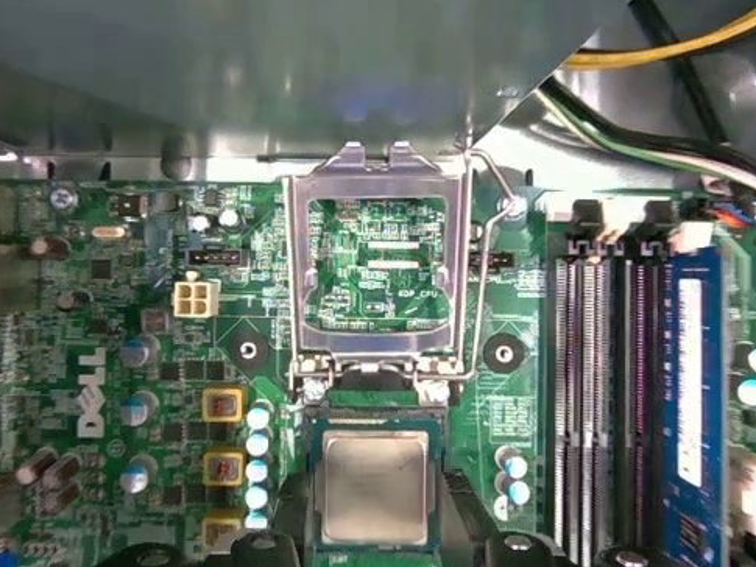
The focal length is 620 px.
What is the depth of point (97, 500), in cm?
18.0
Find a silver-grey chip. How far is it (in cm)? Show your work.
Pixel: (376, 500)
Opposite edges: (374, 430), (374, 544)
Size in pixels = 544 - 430 = 114 px
Actual size ≈ 3.2 cm
Distance from the camera = focal length · actual size / size in pixels = 620 · 3.2 / 114 = 17.4 cm
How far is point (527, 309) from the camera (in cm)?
18.2
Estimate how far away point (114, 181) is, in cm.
18.3
